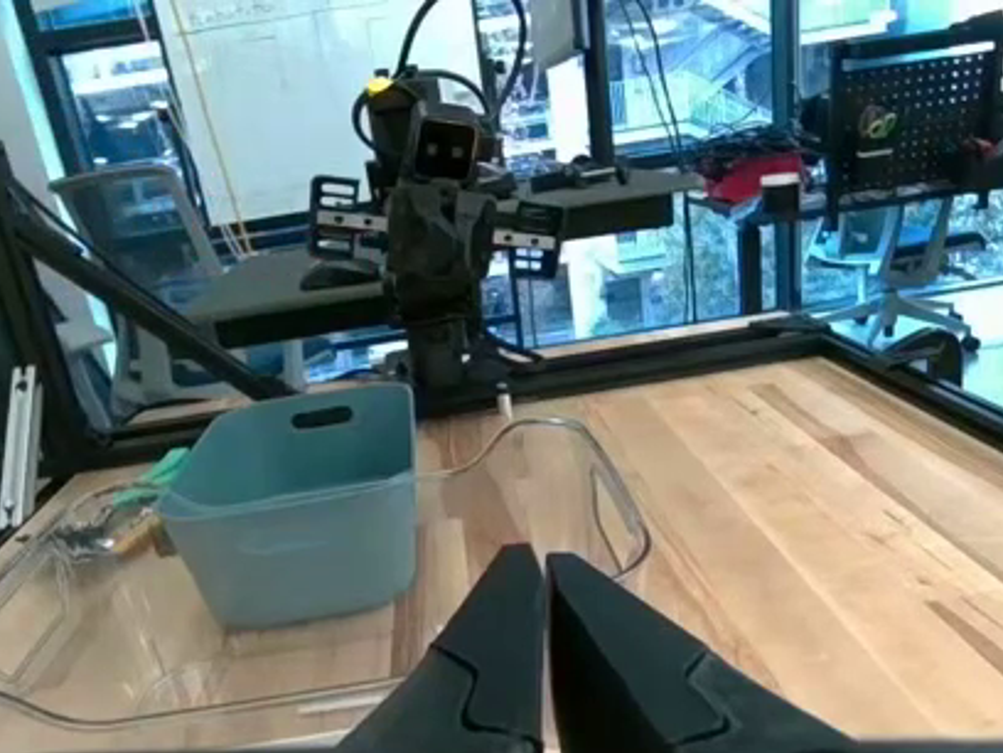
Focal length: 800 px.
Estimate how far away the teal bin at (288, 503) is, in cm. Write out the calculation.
Real span ≈ 13.2 cm
Edge pixels: (167, 529), (413, 493)
Apparent span = √((413 - 167)² + (529 - 493)²) = 249 px
Depth = focal length × real span / apparent span = 800 × 13.2 / 249 = 42.4 cm
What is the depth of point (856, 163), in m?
2.188
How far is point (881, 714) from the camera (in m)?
0.324
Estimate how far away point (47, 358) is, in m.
0.714
